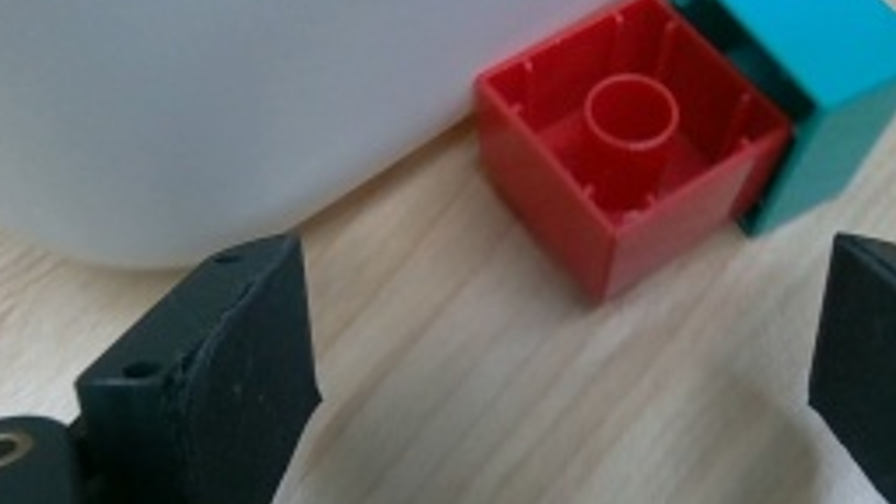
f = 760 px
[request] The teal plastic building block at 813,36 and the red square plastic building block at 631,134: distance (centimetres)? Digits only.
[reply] 2.8
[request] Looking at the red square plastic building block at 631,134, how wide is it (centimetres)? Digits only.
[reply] 3.8
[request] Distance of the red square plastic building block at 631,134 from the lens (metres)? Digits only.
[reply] 0.113
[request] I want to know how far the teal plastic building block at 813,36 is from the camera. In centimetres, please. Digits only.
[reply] 10.0
